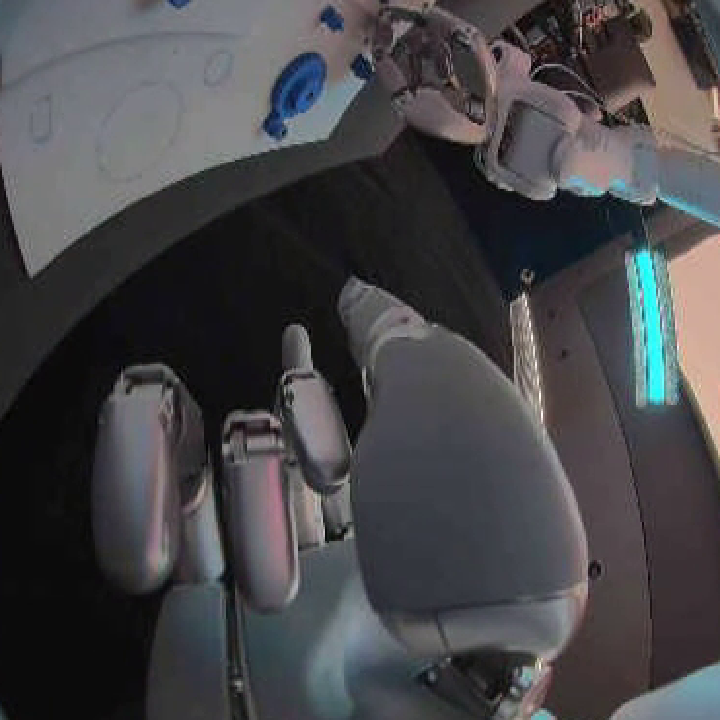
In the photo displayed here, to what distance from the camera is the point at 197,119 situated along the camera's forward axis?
15.0 centimetres

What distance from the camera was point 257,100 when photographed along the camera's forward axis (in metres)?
0.187

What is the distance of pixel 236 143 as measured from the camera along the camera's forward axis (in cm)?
21.3

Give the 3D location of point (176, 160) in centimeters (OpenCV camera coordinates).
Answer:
(-14.9, -13.2, 16.3)

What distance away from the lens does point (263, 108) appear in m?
0.202

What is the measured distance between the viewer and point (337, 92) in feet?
0.892

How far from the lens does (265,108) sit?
0.671ft

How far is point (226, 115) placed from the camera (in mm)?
173

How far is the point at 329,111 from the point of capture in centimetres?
30.3

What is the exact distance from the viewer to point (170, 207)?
0.695 feet
